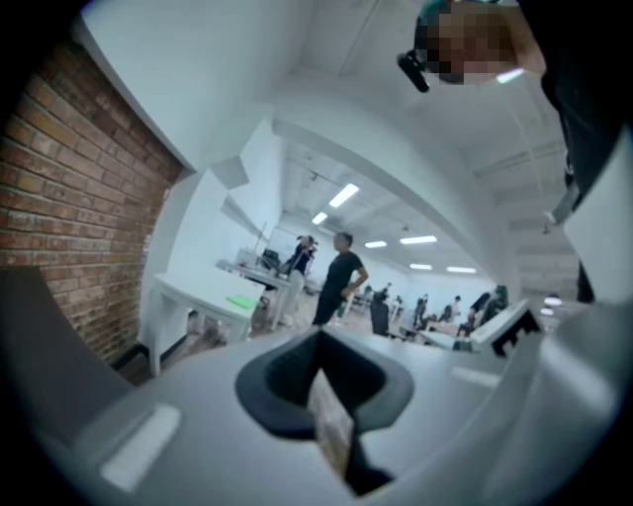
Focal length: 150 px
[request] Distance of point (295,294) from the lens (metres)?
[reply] 2.346m.
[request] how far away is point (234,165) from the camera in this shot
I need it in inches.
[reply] 33.5in.
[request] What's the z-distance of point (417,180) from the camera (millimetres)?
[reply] 1271mm.
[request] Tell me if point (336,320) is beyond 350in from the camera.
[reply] No.
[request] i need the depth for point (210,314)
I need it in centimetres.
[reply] 62.2cm.
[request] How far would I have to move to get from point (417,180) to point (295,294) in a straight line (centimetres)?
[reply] 226.1cm.
